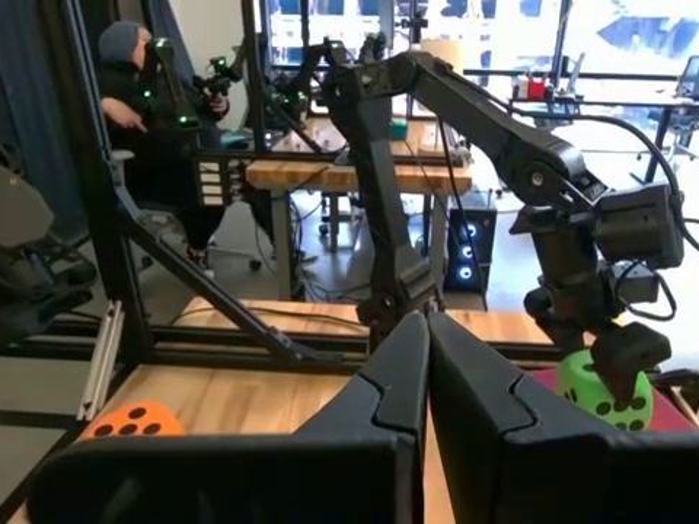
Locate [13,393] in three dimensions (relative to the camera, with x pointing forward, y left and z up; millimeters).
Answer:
(1919, 1278, -505)

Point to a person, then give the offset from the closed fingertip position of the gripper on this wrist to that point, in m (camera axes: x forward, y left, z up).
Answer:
[144, 101], offset (1.720, 0.779, 0.620)

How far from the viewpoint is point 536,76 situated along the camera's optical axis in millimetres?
4016

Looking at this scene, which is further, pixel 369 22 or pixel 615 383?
pixel 369 22

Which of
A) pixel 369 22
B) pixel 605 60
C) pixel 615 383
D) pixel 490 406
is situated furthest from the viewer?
pixel 605 60

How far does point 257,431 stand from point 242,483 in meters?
0.590

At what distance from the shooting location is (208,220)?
2.211 metres

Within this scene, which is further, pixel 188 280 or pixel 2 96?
pixel 2 96

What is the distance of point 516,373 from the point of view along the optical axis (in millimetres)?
73

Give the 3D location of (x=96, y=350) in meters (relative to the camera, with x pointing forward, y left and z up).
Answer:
(0.649, 0.329, -0.115)

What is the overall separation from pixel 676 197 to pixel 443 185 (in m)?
1.181

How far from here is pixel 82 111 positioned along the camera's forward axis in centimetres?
55.6

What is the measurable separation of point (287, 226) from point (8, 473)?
1175mm

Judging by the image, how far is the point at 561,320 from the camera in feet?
1.583

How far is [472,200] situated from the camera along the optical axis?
7.818 feet

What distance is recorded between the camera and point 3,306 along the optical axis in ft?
1.605

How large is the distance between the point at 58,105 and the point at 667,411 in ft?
2.533

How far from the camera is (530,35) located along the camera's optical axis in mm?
3929
